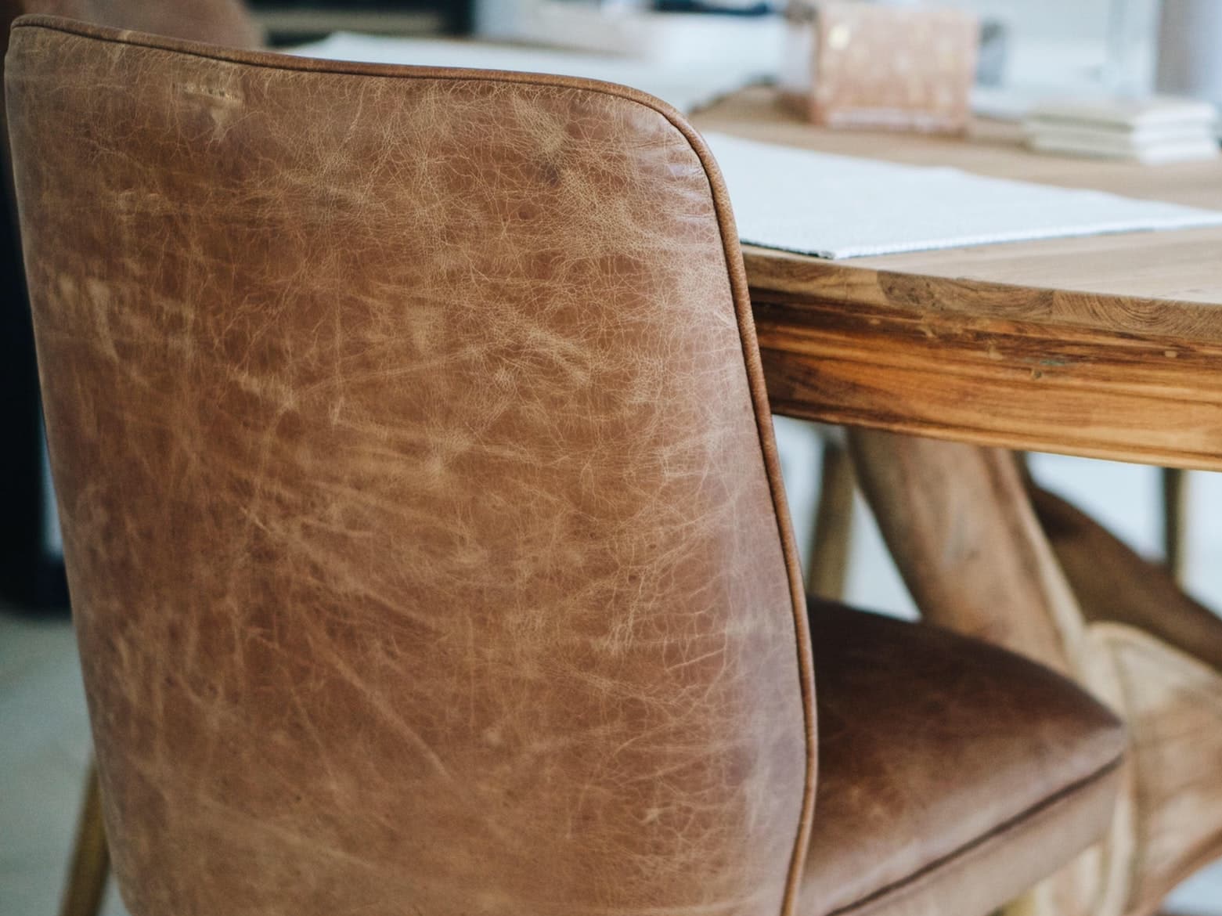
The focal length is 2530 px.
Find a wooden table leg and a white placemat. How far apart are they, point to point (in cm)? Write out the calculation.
Wooden table leg: at (1141, 676), depth ≈ 197.0 cm
White placemat: at (913, 204), depth ≈ 160.8 cm
Difference in the image plane ≈ 37.7 cm
Depth difference = 197.0 - 160.8 = 36.2 cm
Total distance = sqrt(difference in the image plane^2 + depth difference^2) = sqrt(37.7^2 + 36.2^2) = 52.3 cm
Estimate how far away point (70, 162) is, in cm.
132.0
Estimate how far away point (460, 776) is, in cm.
133.2
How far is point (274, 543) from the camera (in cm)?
132.1
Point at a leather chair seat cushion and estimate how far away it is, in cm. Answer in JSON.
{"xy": [935, 793], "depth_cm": 147.7}
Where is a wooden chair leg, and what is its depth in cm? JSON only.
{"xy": [78, 907], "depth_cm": 198.6}
